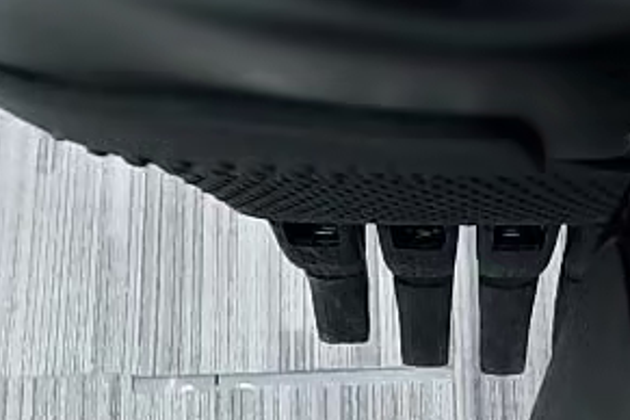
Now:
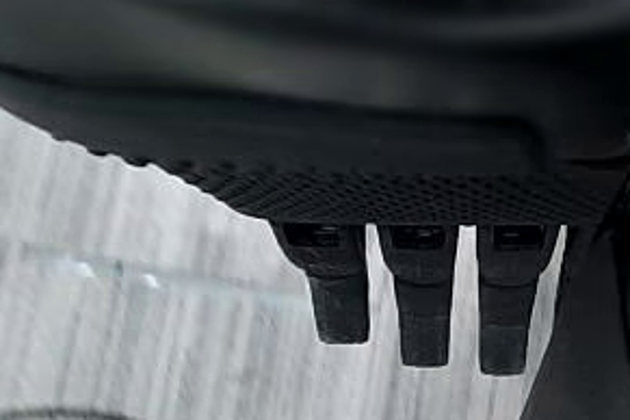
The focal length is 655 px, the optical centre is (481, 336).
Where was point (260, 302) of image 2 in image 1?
[344, 384]
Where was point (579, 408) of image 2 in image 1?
on the gripper
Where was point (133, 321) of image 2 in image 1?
out of view
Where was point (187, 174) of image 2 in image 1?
on the gripper
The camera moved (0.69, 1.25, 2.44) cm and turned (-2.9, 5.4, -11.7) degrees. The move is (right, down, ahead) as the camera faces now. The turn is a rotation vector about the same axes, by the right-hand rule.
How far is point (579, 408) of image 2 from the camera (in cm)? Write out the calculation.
In image 1: it moves with the camera, so can't triangulate
Estimated depth ≈ 6.8 cm
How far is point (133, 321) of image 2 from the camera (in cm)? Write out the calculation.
In image 1: out of view, so can't triangulate
Estimated depth ≈ 58.0 cm
